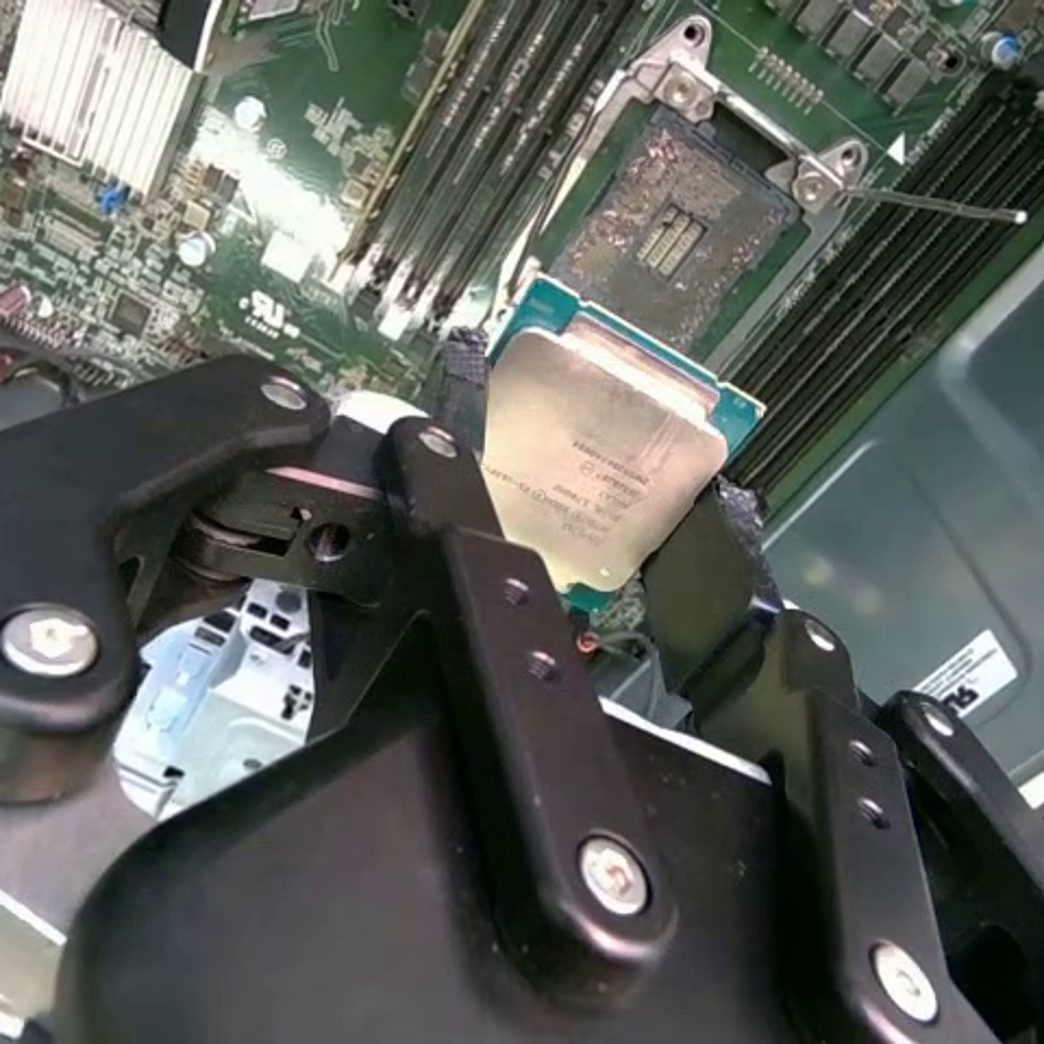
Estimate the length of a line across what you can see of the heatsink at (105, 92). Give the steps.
Physical size ≈ 4.6 cm
Edges: (14, 52), (179, 125)
Size in the image = √((179 − 14)² + (125 − 52)²) = 180 px
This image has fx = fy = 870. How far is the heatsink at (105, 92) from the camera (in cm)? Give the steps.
Distance = focal length × physical size / size in the image = 870 × 4.6 / 180 = 22.2 cm
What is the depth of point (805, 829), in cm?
8.0
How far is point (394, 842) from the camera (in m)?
0.063
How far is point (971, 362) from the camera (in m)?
0.261
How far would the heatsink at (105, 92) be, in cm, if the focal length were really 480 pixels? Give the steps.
Distance = focal length × physical size / size in the image = 480 × 4.6 / 180 = 12.3 cm
